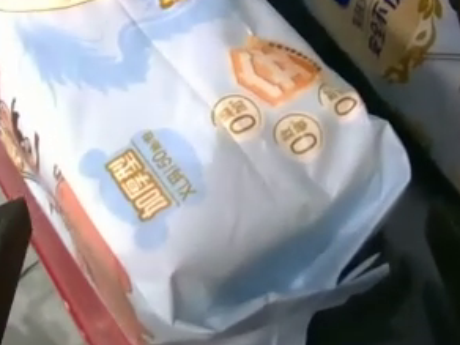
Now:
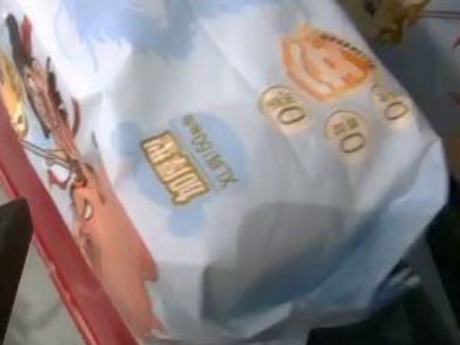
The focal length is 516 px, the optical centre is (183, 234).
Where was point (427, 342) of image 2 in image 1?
out of view
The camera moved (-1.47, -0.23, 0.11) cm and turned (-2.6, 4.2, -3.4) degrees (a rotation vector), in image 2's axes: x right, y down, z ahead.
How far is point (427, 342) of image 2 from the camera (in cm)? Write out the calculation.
Same point in image 1: out of view, so can't triangulate
Depth by eye ≈ 20.0 cm
